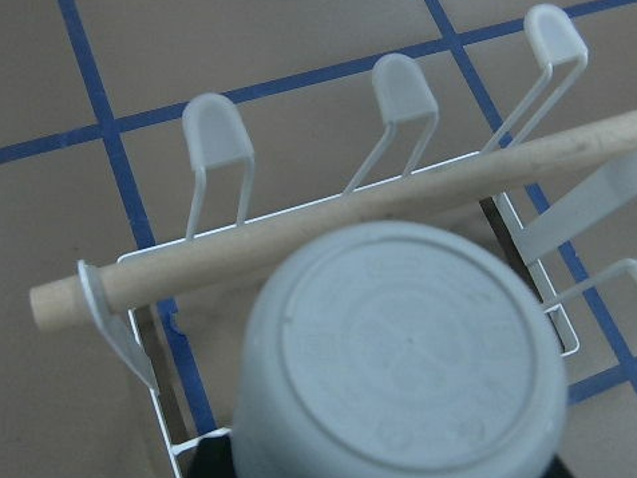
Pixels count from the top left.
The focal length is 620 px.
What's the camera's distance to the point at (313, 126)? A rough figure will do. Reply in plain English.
Looks like 15 inches.
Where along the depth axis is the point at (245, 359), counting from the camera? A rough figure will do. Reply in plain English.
4 inches, roughly.
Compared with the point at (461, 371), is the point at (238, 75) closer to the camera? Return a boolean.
false
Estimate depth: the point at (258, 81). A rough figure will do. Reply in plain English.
The depth is 15 inches.
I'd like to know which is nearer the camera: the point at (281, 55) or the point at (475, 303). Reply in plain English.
Pretty sure it's the point at (475, 303).
